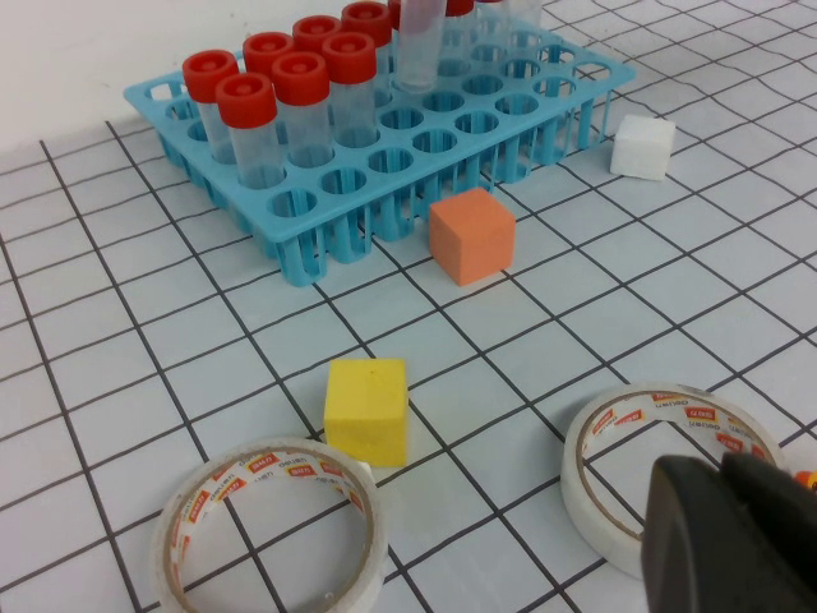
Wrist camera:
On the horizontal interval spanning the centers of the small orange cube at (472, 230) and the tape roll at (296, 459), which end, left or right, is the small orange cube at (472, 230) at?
Right

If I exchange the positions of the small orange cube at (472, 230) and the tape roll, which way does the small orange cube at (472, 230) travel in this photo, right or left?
Left

